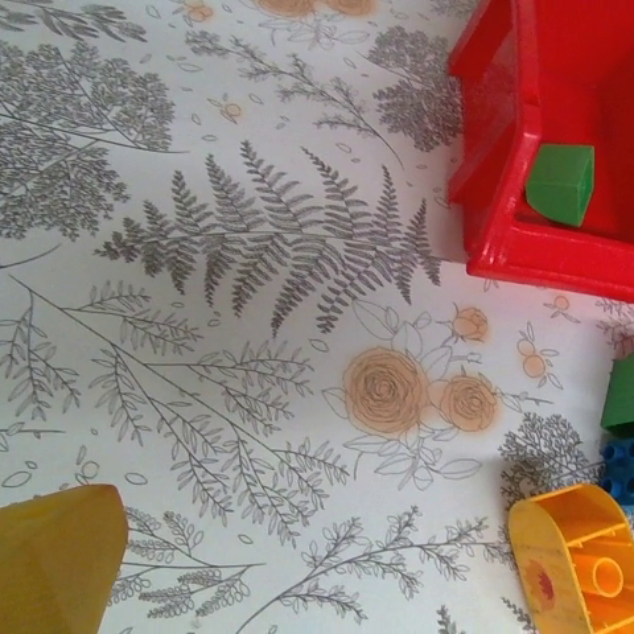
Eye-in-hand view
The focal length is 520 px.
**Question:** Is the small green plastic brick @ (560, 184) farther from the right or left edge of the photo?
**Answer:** left

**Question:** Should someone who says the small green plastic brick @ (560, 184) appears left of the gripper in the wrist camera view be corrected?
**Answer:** yes

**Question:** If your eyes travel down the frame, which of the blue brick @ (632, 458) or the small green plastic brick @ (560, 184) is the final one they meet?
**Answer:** the blue brick

